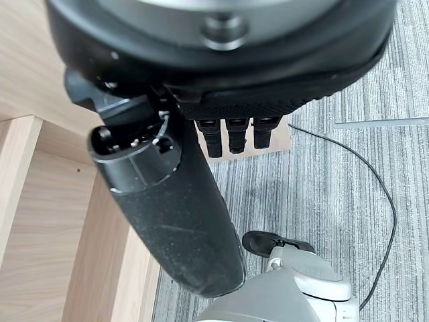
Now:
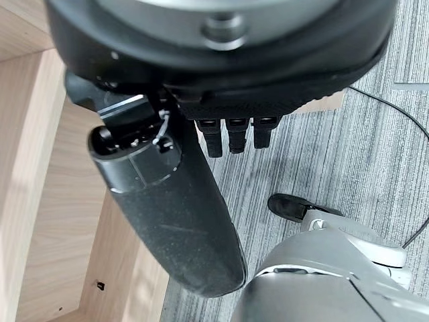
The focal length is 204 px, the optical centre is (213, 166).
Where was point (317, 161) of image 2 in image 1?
[281, 196]
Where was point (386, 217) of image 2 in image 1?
[350, 245]
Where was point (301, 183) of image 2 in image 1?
[270, 218]
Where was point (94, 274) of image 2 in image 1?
out of view
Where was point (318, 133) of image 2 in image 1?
[278, 170]
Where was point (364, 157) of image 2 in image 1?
[321, 189]
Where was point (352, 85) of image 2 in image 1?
[301, 127]
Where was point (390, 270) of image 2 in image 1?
[335, 304]
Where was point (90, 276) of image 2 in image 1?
out of view
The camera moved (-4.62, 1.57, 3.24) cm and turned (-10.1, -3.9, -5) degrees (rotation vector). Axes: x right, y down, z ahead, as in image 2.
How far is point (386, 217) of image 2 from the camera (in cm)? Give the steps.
In image 1: (350, 245)
Lens distortion: small
Corrected for the turn = (350, 245) rotated by (10.1, 3.9, 5) degrees = (357, 220)
Disparity in x = 357 - 386 = -29 px
Pixels from centre = 357 - 213 = 144 px
Depth = (focal length * move right - pixels from centre * move ahead) / disparity = (204 * (-4.62) - 144 * 3.24) / (-29) = (-942.48 - 466.56) / (-29) = -1409.04 / (-29) = 48.6 cm
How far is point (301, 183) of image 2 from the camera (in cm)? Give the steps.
In image 1: (270, 218)
Lens distortion: small
Corrected for the turn = (270, 218) rotated by (10.1, 3.9, 5) degrees = (280, 187)
Disparity in x = 280 - 301 = -21 px
Pixels from centre = 280 - 213 = 67 px
Depth = (focal length * move right - pixels from centre * move ahead) / disparity = (204 * (-4.62) - 67 * 3.24) / (-21) = (-942.48 - 217.08) / (-21) = -1159.56 / (-21) = 55.2 cm
